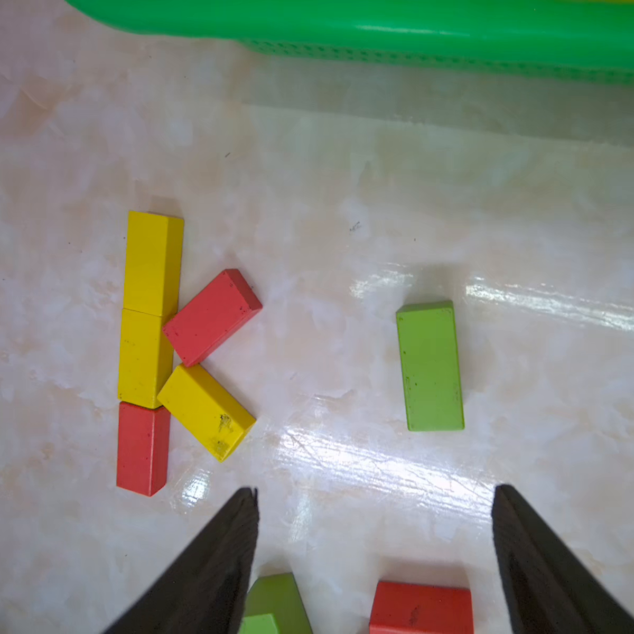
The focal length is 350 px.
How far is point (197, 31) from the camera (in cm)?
14.4
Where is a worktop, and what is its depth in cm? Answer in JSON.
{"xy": [629, 384], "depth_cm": 19.8}
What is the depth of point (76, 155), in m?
0.252
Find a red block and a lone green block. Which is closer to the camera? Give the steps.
Red block: at (141, 447), depth ≈ 24.8 cm
Lone green block: at (431, 367), depth ≈ 18.7 cm
Depths: 18.7 < 24.8
Answer: lone green block
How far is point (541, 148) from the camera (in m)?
0.196
